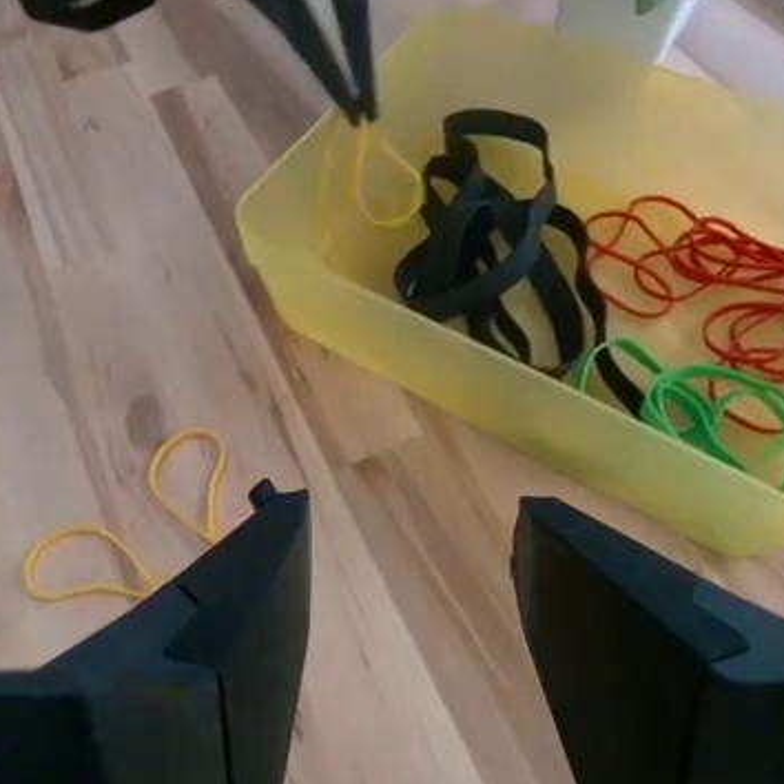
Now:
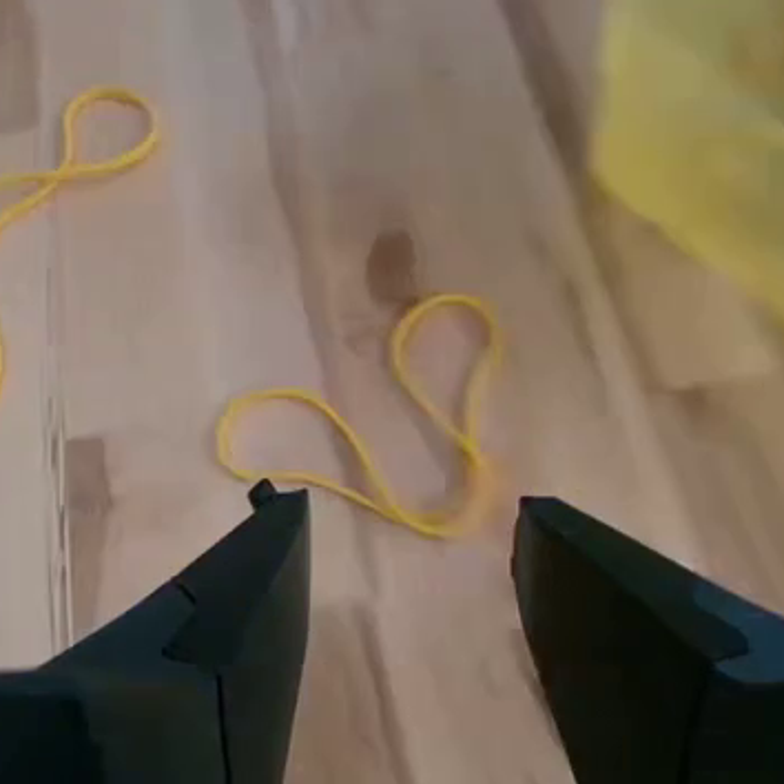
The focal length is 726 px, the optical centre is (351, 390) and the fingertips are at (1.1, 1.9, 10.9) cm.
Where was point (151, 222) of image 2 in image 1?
out of view
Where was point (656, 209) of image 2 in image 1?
[322, 337]
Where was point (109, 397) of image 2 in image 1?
out of view
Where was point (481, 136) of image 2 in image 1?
[199, 310]
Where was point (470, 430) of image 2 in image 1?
[211, 525]
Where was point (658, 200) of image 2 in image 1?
[319, 331]
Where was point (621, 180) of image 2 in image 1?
[294, 322]
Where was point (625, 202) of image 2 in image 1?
[305, 335]
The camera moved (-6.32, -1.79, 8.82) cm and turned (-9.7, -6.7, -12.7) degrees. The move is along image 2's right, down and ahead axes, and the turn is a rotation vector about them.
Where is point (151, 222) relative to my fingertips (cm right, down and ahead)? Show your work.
Same point in image 1: out of view, so can't triangulate
Estimated depth ≈ 25.3 cm
Right of the camera = (x - centre x) · depth / focal length = (151 - 351) · 25.3 / 726 = -7.0 cm
Down from the camera = (y - centre y) · depth / focal length = (222 - 390) · 25.3 / 726 = -5.9 cm
Offset = (right, down, depth) - fingertips = (-7.0, -5.9, 25.3) - (1.1, 1.9, 10.9) = (-8.1, -7.8, 14.4) cm
Between the fingers? no
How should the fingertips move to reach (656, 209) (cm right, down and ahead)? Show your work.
Same point in image 1: (322, 337)
Lens distortion: small
Without the rotation = (322, 337) rotated by (9.7, 6.7, 12.7) degrees = (434, 215)
Shift in x = 434 - 656 = -222 px
Pixels from centre = 434 - 351 = 83 px
Depth = (focal length · move right - pixels from centre · move ahead) / shift = (726 · (-6.32) - 83 · 8.82) / (-222) = (-4588.32 - 732.06) / (-222) = -5320.38 / (-222) = 24.0 cm
Right of the camera ≈ 10.2 cm
Down from the camera ≈ -6.1 cm
Offset = (right, down, depth) - fingertips = (10.2, -6.1, 24.0) - (1.1, 1.9, 10.9) = (9.1, -8.0, 13.1) cm
Between the fingers? no
